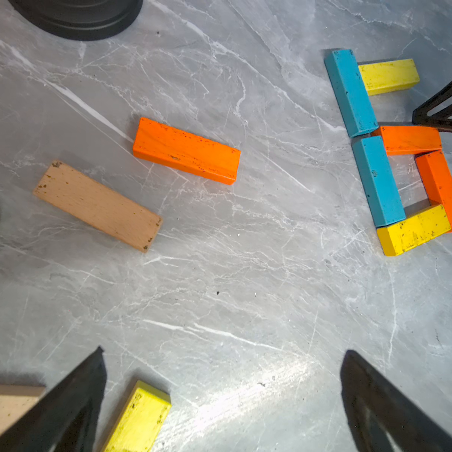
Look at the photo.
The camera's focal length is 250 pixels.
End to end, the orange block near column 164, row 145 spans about 3.4 inches.
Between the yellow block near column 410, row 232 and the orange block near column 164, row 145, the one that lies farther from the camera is the yellow block.
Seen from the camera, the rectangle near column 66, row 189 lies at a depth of 7.3 inches.
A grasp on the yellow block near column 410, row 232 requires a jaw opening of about 1.1 inches.
